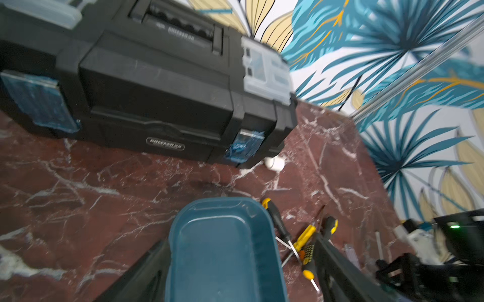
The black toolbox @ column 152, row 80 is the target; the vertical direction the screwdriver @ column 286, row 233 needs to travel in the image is up.
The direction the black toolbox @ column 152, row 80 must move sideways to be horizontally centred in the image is right.
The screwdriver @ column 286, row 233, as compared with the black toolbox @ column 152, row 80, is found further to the right in the image.
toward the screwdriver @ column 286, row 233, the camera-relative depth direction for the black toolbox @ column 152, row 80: farther
